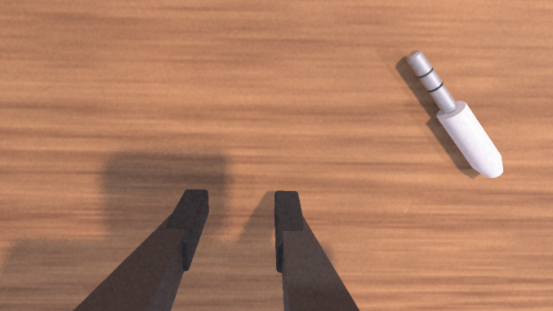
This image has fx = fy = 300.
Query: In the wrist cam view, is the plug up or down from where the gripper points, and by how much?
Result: Up by 1.4 inches
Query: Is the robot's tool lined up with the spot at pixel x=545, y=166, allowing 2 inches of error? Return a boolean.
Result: False
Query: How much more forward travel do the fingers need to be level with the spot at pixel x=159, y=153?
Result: Roughly 0.5 inches
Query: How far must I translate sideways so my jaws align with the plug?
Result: Right by 3.5 inches
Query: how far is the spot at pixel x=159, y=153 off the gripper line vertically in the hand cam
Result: Up by 0.7 inches
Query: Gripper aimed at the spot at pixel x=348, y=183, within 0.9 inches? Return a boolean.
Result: False
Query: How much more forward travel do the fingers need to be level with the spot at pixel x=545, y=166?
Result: Roughly 0.5 inches
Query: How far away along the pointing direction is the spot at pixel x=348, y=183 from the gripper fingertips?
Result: Roughly 0.5 inches
